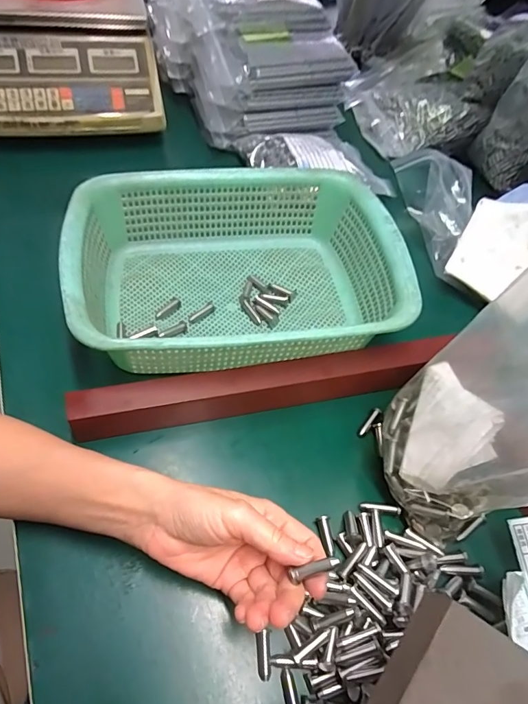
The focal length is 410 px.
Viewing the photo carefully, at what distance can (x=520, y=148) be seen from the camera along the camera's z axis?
24.80 inches

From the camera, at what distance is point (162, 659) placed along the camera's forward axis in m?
0.235

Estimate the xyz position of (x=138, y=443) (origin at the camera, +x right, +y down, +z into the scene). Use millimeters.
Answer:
(-108, 80, 335)

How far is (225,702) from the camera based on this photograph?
227mm

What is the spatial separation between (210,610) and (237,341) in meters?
0.196

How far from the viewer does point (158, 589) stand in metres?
0.264

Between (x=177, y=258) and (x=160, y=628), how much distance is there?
0.366 metres

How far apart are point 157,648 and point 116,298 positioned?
0.319 metres

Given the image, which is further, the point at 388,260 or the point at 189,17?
the point at 189,17

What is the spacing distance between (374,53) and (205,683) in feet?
3.150

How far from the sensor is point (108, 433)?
1.076 feet

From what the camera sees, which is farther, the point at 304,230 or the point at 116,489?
the point at 304,230

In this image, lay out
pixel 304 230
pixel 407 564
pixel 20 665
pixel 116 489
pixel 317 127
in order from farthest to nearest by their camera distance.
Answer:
1. pixel 317 127
2. pixel 304 230
3. pixel 20 665
4. pixel 407 564
5. pixel 116 489

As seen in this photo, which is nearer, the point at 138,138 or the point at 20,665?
the point at 20,665

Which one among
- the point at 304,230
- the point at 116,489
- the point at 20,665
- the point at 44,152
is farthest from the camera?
the point at 44,152

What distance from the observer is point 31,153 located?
1.837 feet

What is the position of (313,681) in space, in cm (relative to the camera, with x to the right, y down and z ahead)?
(3.2, 21.4, 23.8)

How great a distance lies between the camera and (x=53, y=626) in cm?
23.6

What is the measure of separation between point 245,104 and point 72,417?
48.7 cm

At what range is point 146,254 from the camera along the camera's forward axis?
1.527 ft

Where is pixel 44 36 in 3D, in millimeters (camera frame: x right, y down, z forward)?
(-275, -377, 561)

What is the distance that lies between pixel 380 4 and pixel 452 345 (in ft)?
2.455

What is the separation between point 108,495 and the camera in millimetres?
253
